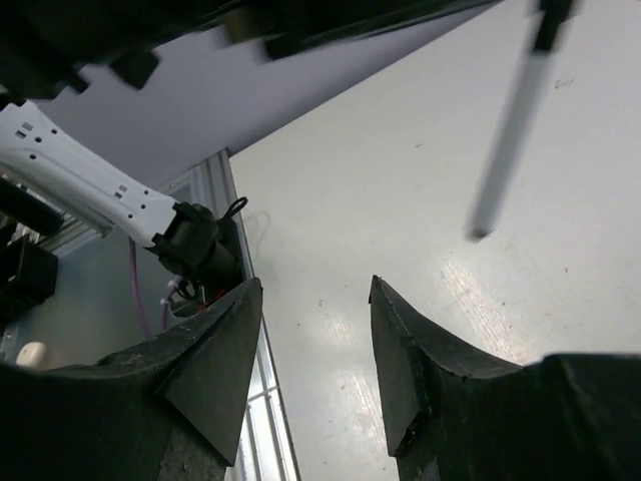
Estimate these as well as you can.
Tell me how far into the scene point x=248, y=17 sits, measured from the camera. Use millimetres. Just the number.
124

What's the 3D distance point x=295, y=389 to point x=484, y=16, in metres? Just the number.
0.701

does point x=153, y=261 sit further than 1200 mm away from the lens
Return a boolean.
false

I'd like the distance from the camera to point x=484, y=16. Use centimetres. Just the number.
70.1

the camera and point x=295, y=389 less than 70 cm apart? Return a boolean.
true

